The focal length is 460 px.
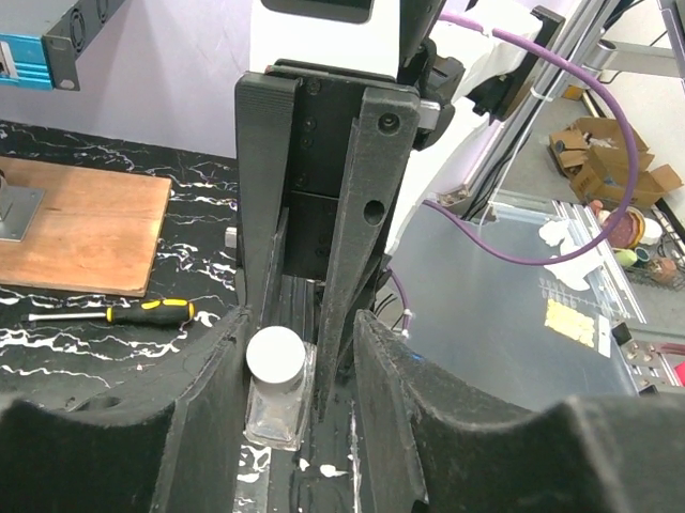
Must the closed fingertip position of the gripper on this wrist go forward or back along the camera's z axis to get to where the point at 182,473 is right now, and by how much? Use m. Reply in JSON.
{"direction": "back", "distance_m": 0.089}

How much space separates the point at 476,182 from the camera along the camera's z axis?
0.838 metres

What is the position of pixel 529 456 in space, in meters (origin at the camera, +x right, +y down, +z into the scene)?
(0.015, 0.017, 0.039)

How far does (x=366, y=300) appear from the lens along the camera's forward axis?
21.2 centimetres

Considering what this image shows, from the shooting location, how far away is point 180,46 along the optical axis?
64.6cm

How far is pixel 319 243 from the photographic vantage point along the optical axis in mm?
218

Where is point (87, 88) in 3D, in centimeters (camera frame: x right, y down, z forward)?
(-39.9, -26.4, 69.2)

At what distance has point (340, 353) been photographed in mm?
179

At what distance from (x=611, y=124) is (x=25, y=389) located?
10.270 feet

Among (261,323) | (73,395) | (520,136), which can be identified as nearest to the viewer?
(261,323)

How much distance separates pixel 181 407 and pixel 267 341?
5.5cm

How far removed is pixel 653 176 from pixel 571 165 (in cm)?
43.5

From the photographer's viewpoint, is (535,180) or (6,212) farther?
(535,180)

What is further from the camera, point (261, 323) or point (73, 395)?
point (73, 395)

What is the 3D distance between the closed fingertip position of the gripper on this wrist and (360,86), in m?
0.090

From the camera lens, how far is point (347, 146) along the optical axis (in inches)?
7.52

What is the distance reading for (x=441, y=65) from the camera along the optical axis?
320 millimetres

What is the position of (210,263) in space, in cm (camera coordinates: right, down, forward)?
(-19.1, 1.0, 65.7)

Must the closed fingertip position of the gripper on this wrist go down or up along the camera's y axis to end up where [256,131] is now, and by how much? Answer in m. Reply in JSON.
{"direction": "up", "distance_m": 0.066}

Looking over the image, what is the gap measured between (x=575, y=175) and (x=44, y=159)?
2.583m

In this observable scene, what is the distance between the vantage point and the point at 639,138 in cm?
275.6

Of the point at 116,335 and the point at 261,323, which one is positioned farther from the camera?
the point at 116,335

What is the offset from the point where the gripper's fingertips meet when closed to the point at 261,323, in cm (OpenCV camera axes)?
(-1.7, 0.6, 2.1)

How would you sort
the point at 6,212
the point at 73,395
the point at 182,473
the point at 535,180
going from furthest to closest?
the point at 535,180 > the point at 6,212 > the point at 73,395 > the point at 182,473

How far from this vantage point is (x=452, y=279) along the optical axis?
2.513ft

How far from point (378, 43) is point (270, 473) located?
46.3 centimetres

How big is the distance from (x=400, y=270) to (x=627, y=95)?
3012 mm
